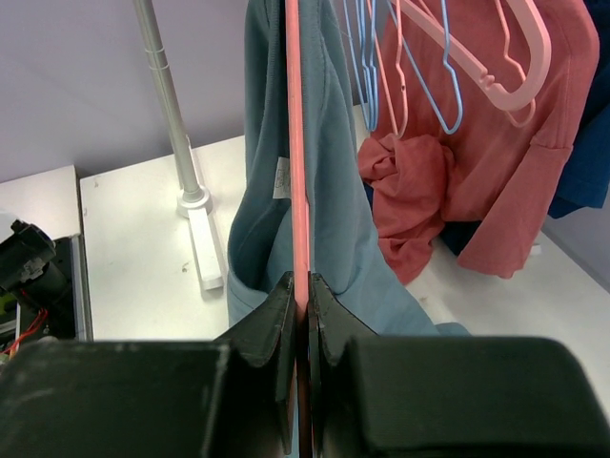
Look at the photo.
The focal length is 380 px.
distance camera the coral-red shirt located at 477,172
Options: 0.223 meters | 0.476 meters | 0.104 meters
Answer: 0.476 meters
In this image, is the spot at 486,330 over 1 meter away from the camera?
Options: No | Yes
Answer: No
If you stretched a string from the spot at 457,288 straight to the coral-red shirt located at 477,172, how long would it be?
Options: 0.276 meters | 0.072 meters | 0.113 meters | 0.177 meters
Answer: 0.177 meters
Give an estimate of the distance between the spot at 486,330 and the spot at 224,60.
Options: 0.628 meters | 0.895 meters
Answer: 0.628 meters
I want to know how far the spot at 334,320 is from the camera.
Options: 0.094 meters | 0.044 meters
Answer: 0.094 meters
